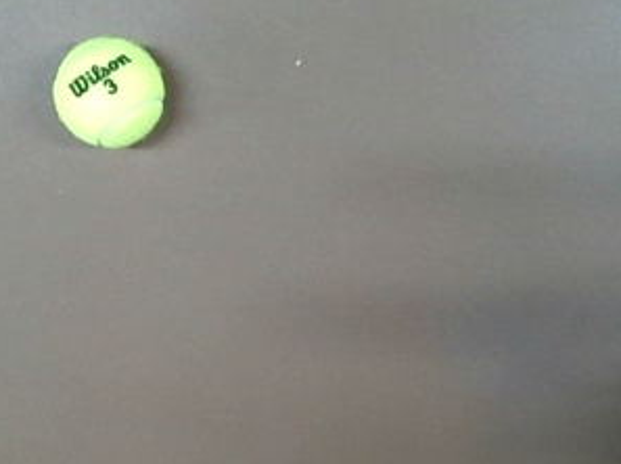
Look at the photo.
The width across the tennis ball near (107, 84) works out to 0.07 m.
